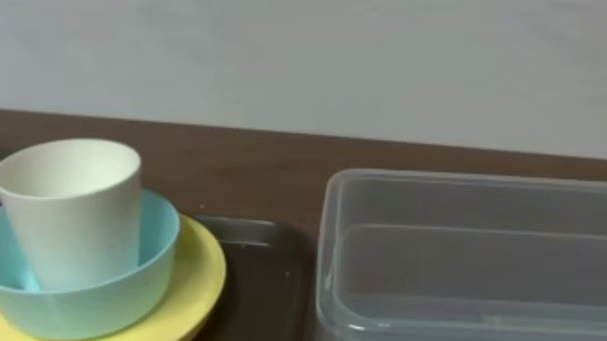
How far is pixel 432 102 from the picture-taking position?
0.578m

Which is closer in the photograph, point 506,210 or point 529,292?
point 506,210

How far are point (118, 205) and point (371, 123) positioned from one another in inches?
13.26

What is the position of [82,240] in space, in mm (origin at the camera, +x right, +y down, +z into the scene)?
(-117, 38, 312)

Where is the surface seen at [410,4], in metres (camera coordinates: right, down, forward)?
(0.101, -0.152, 0.541)

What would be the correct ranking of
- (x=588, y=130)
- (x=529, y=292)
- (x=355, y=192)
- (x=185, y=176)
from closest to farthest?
(x=355, y=192), (x=529, y=292), (x=185, y=176), (x=588, y=130)

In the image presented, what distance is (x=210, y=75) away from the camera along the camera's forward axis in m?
0.600

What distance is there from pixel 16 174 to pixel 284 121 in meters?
0.318

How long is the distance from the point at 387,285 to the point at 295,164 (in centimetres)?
21.6

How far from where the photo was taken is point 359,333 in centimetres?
20.7

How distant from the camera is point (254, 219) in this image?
46.1 centimetres

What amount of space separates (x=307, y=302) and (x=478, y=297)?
110 millimetres

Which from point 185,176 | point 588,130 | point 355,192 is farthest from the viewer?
point 588,130

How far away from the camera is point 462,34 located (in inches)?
21.47

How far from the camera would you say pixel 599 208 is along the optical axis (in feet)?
1.034

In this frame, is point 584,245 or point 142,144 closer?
point 584,245

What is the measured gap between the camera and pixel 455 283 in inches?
13.88

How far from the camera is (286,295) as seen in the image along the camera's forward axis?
37.1 centimetres

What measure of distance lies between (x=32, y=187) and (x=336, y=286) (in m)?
0.200

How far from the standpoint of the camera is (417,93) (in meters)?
0.576

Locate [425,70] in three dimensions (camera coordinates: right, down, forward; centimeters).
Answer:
(12.0, -9.7, 56.5)

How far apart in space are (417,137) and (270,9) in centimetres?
19.3
